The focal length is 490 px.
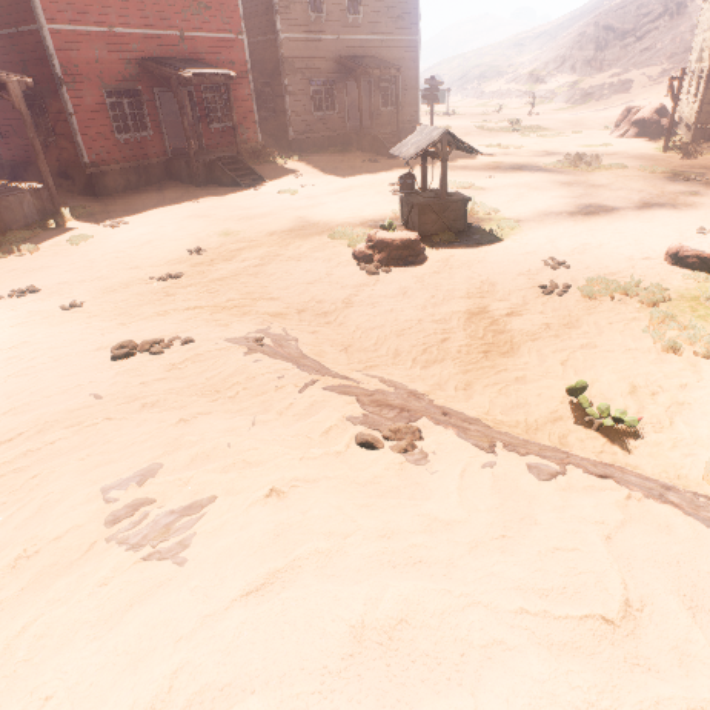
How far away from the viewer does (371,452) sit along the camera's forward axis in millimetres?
2019

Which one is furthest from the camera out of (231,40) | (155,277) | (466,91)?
(466,91)

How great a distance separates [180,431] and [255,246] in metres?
9.82

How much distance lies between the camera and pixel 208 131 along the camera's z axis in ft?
67.4

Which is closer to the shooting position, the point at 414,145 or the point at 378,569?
the point at 378,569

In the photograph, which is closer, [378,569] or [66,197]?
[378,569]

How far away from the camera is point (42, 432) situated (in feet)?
11.6

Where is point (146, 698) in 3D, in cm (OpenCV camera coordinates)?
(-41, 69, 101)

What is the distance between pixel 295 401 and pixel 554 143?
92.4ft

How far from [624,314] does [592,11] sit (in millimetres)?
75985

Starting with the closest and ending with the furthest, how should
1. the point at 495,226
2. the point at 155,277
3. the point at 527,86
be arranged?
the point at 155,277 → the point at 495,226 → the point at 527,86

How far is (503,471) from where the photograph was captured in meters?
1.83

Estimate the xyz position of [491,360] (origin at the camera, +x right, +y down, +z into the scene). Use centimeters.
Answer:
(189, 8, 667)

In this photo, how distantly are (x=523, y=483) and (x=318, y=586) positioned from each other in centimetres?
90

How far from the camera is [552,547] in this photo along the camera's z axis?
128 cm

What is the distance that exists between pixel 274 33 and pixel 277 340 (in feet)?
68.7

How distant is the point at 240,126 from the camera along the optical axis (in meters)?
21.7

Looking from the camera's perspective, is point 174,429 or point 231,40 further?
point 231,40

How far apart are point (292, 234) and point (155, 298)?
498cm

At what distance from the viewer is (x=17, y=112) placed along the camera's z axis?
60.2 ft

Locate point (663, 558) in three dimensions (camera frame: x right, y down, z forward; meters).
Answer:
(0.85, 0.56, 1.30)

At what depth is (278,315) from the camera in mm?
7875

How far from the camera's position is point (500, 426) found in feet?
16.9
